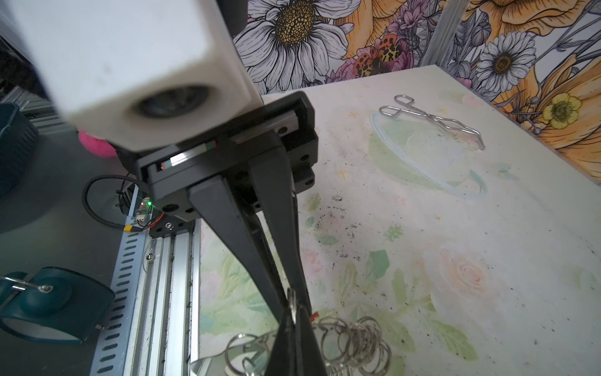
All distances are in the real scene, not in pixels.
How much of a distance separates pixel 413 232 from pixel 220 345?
0.321m

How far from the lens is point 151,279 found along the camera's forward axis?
0.315m

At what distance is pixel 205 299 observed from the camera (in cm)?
29.8

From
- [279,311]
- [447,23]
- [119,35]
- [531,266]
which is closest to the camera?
[119,35]

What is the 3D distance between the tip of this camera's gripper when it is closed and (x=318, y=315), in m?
0.211

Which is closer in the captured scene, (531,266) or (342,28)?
(531,266)

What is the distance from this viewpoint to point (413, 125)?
48.7cm

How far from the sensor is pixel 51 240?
1.169 feet

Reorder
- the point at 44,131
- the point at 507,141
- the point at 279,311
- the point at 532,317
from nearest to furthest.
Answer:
the point at 279,311 < the point at 532,317 < the point at 507,141 < the point at 44,131

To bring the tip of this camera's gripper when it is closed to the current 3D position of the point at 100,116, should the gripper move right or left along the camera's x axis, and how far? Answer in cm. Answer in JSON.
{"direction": "left", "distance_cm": 3.7}

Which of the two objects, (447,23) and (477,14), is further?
(447,23)

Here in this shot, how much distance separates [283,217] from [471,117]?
1.995ft

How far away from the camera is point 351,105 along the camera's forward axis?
539mm

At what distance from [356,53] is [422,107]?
25.1 cm

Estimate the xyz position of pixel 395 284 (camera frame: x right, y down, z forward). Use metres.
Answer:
(0.143, 0.114, 0.298)

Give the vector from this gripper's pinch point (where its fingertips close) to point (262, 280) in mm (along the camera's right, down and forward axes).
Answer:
(-14, -13, 9)

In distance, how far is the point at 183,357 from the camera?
0.263m

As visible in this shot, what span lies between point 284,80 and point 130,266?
0.563 metres

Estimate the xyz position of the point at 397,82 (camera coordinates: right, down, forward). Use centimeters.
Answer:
(29.1, -30.6, 59.2)

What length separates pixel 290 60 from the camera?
0.585m

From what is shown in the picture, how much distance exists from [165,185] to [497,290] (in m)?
0.410

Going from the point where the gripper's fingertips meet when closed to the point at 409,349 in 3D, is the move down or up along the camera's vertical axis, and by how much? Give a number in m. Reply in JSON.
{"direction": "down", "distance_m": 0.121}

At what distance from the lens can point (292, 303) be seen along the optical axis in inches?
3.99

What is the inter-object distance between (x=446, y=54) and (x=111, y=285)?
3.214 ft

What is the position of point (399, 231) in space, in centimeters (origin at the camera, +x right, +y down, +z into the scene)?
(17.2, 4.9, 34.3)

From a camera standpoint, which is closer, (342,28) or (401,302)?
(401,302)

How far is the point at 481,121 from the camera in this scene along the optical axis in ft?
1.603
